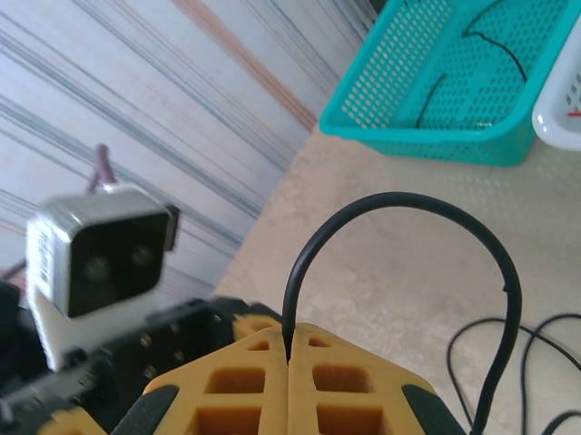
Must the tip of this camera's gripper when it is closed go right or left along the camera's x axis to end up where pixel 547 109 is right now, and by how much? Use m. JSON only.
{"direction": "right", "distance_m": 0.202}

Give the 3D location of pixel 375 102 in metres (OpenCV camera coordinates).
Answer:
(0.127, -0.165, 0.522)

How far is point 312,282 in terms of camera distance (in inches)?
19.88

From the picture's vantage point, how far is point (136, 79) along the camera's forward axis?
1.880 feet

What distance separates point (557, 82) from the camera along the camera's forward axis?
282mm

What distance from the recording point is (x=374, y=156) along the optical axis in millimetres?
543

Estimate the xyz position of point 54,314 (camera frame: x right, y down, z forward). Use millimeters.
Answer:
(-96, 41, 145)

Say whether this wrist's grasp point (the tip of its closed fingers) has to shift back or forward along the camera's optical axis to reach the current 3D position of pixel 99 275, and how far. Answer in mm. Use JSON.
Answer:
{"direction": "forward", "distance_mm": 40}

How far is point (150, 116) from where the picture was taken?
1.960ft

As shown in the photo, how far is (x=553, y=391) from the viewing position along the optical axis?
27.7cm

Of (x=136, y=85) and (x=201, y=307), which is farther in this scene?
(x=136, y=85)

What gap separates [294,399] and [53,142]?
607 mm

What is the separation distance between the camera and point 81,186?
1.863ft

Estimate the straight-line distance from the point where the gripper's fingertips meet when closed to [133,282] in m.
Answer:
0.086

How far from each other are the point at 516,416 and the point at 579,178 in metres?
0.223

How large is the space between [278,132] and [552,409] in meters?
0.605

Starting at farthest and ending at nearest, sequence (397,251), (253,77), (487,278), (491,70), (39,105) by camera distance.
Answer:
(253,77), (39,105), (491,70), (397,251), (487,278)

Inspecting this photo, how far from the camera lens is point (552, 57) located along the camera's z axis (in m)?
0.296

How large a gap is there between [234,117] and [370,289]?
0.420m

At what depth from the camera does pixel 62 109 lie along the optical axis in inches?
20.83

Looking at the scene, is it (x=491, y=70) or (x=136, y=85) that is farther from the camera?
(x=136, y=85)

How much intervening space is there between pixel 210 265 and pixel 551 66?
0.614m

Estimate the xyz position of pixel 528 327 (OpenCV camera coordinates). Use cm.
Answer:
(20.8, 9.7, 30.7)

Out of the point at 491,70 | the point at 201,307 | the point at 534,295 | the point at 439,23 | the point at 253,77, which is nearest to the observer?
the point at 201,307

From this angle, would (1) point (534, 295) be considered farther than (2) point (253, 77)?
No

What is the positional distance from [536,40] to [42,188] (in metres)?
0.711

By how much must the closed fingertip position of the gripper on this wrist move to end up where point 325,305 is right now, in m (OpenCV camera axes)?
(0.048, 0.085, 0.375)
